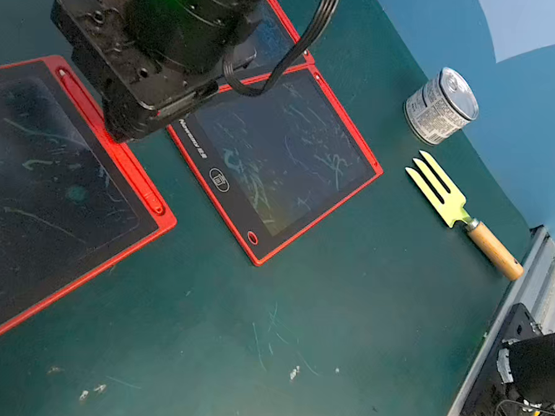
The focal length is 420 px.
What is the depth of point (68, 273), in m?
0.247
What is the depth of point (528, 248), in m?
0.604
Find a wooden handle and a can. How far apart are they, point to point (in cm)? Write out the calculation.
Wooden handle: pixel (480, 235), depth ≈ 50.7 cm
Can: pixel (443, 106), depth ≈ 50.9 cm
Gap across the image ≈ 15.4 cm
Depth gap = 50.9 − 50.7 = 0.2 cm
Total distance = √(gap across the image² + depth gap²) = √(15.4² + 0.2²) = 15.4 cm
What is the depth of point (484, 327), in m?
0.466
